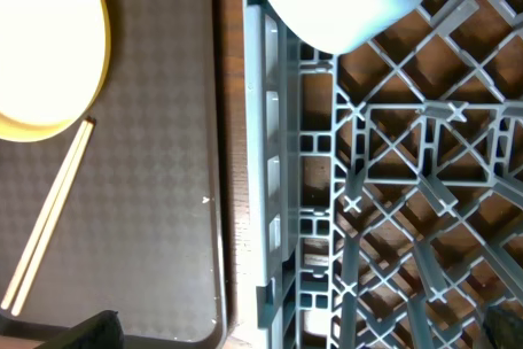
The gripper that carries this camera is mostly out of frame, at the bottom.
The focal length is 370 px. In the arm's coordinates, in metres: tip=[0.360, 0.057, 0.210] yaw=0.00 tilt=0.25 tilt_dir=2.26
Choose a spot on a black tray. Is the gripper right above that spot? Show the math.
Black tray: pixel (132, 263)
Spot straight below the gripper: (338, 189)
Gap right in the picture ≈ -0.198 m
Gap up in the picture ≈ -0.084 m
Picture right, in the arm's axes = (cos(yaw), sin(yaw)) = (cos(0.00), sin(0.00)) = (1.000, 0.000)
Picture up, in the arm's axes = (-sin(yaw), cos(yaw)) = (0.000, 1.000)
Move = gap right × picture right + gap up × picture up = -0.198 × (1.000, 0.000) + (-0.084) × (0.000, 1.000) = (-0.198, -0.084) m
Target = tip + move = (0.360, 0.057) + (-0.198, -0.084) = (0.162, -0.027) m
Distance to move = √((-0.198)² + (-0.084)²) = 0.215 m
Lined up (within 0.02 m)? 0.215 ≥ 0.02, so no
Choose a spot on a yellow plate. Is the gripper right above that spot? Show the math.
Yellow plate: pixel (20, 51)
Spot straight below the gripper: (338, 189)
Gap right in the picture ≈ -0.278 m
Gap up in the picture ≈ 0.111 m
Picture right, in the arm's axes = (cos(yaw), sin(yaw)) = (cos(0.00), sin(0.00)) = (1.000, 0.000)
Picture up, in the arm's axes = (-sin(yaw), cos(yaw)) = (0.000, 1.000)
Move = gap right × picture right + gap up × picture up = -0.278 × (1.000, 0.000) + 0.111 × (0.000, 1.000) = (-0.278, 0.111) m
Target = tip + move = (0.360, 0.057) + (-0.278, 0.111) = (0.082, 0.168) m
Distance to move = √((-0.278)² + 0.111²) = 0.299 m
Lined up (within 0.02 m)? 0.299 ≥ 0.02, so no
